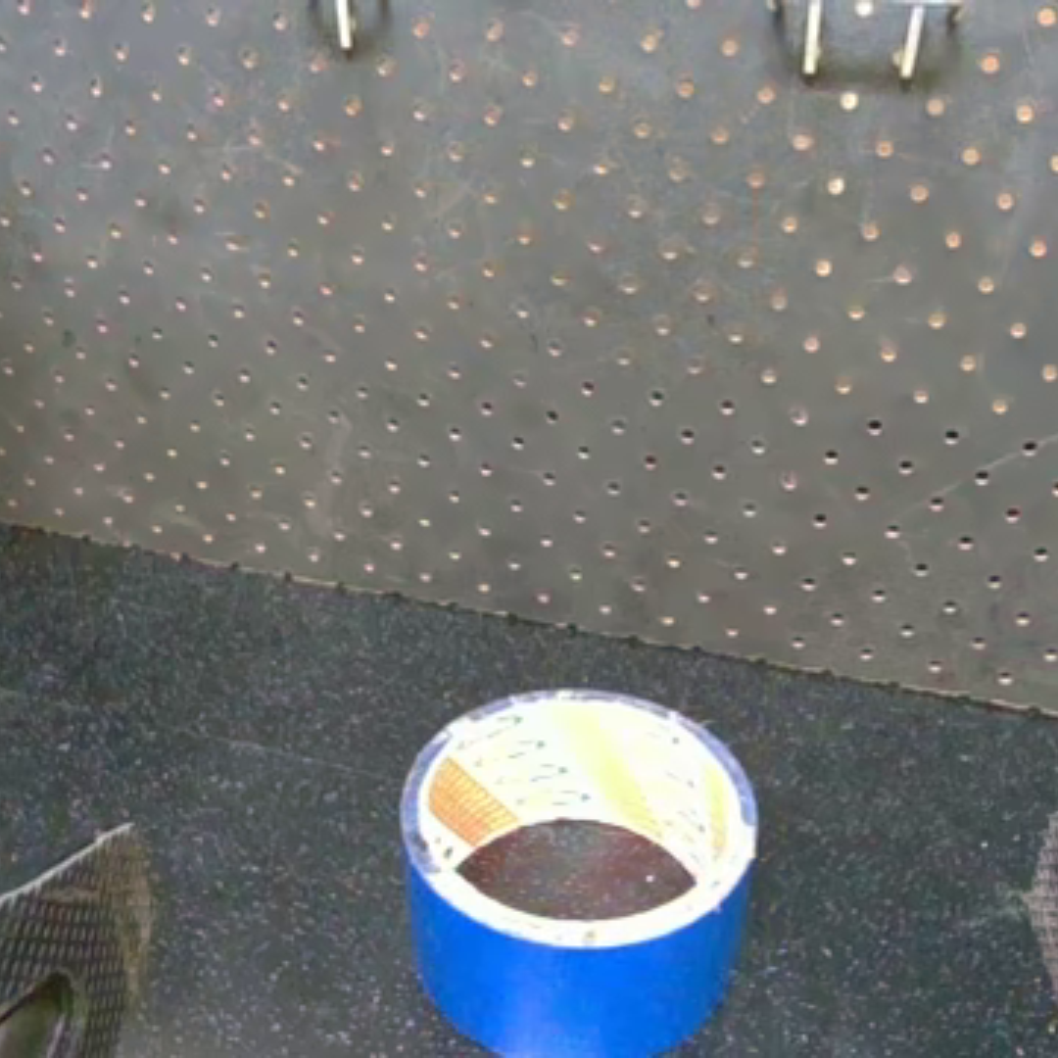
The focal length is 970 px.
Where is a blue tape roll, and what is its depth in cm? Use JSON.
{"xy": [551, 985], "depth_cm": 22.1}
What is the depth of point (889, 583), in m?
0.36
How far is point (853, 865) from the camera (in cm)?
30.0
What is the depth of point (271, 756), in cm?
33.1
